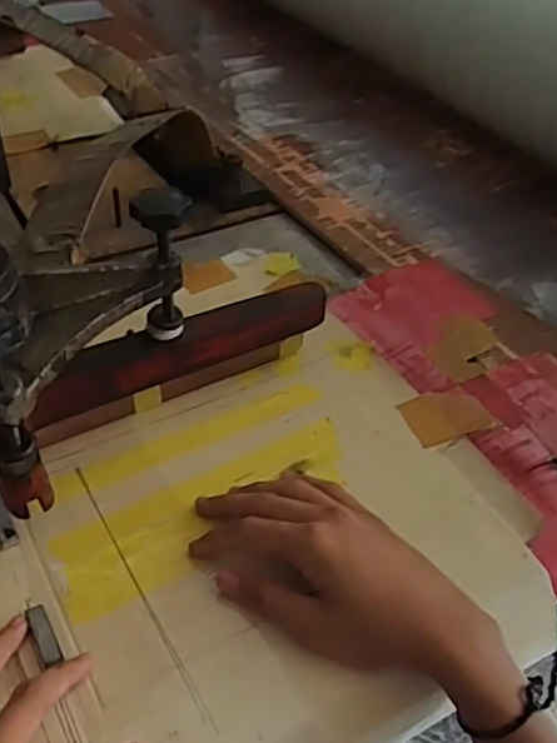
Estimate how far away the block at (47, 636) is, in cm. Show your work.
Edges: (33, 605), (54, 666)
Actual size ~ 3.4 cm
Apparent size = sqrt((54 - 33)**2 + (666 - 605)**2) = 65 px
Focal length ~ 720 px
Distance from the camera = focal length * actual size / apparent size = 720 * 3.4 / 65 = 37.7 cm
